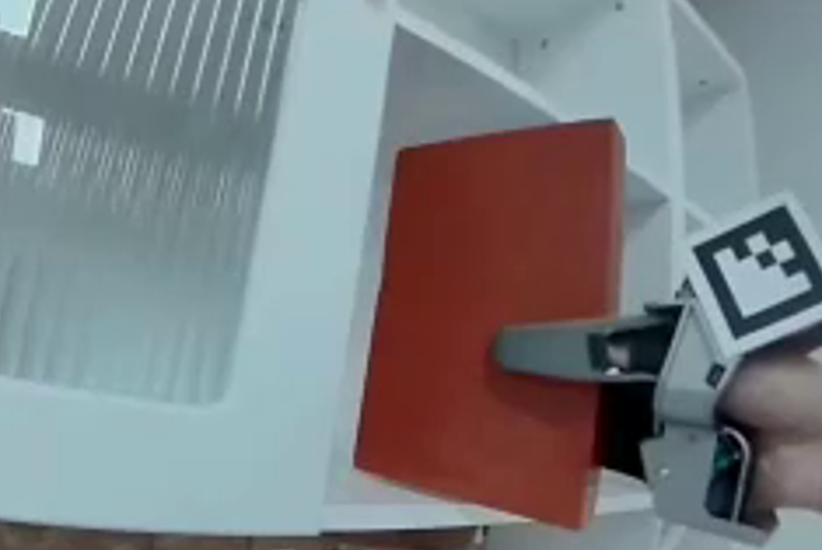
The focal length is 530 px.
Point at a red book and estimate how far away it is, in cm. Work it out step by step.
Location: (512, 222)
Opposite edges: (471, 501), (518, 132)
Span in the image = √((518 - 471)² + (501 - 132)²) = 372 px
True span ≈ 25.1 cm
Distance = focal length · true span / span in the image = 530 · 25.1 / 372 = 35.8 cm
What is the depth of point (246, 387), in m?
0.249
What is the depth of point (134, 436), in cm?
22.5
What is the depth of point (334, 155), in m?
0.278
